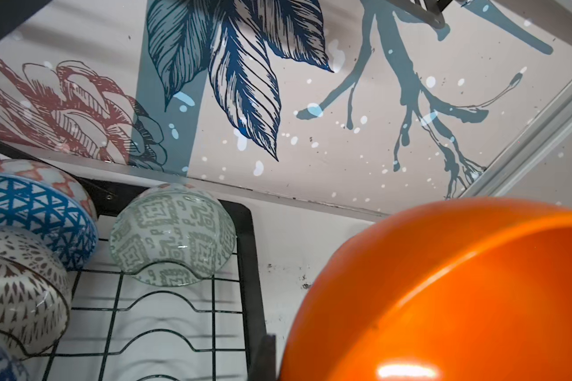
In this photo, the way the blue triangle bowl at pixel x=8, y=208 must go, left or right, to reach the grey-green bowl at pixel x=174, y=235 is right.
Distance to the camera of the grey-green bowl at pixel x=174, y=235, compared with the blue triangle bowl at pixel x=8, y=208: farther.
